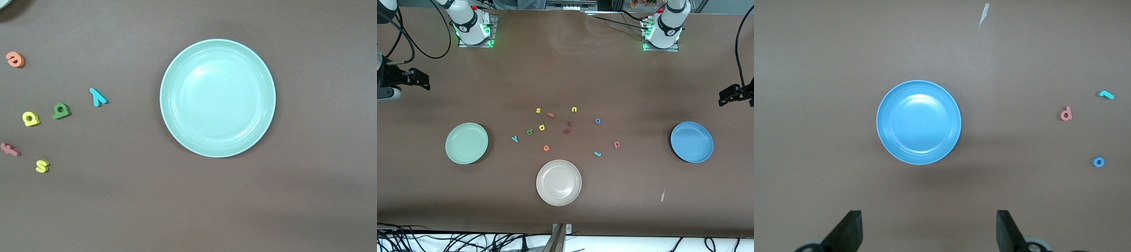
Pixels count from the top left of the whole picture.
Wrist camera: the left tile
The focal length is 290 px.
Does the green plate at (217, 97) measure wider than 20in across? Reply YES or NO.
NO

